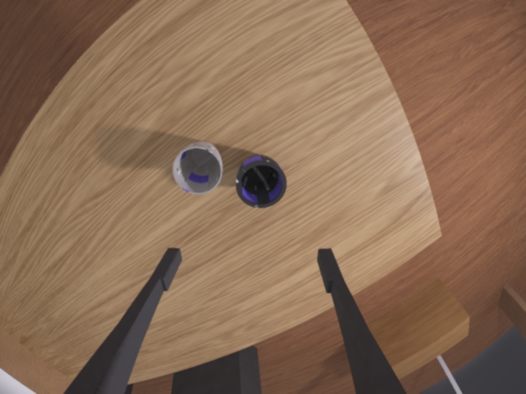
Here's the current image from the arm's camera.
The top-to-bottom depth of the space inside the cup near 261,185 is 0.050 m.
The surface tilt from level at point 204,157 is 0°.
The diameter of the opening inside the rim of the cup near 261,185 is 0.049 m.
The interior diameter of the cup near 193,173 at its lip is 0.051 m.
